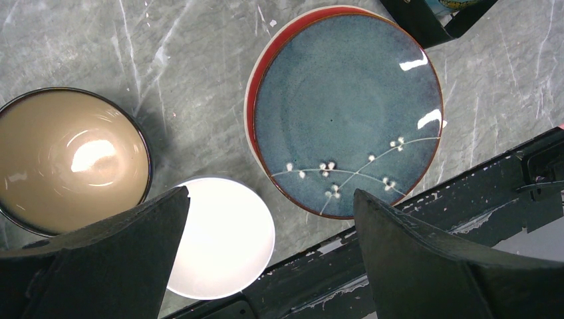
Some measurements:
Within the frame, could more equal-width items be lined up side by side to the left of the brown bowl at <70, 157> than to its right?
No
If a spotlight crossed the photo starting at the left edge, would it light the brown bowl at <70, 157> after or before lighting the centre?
Before
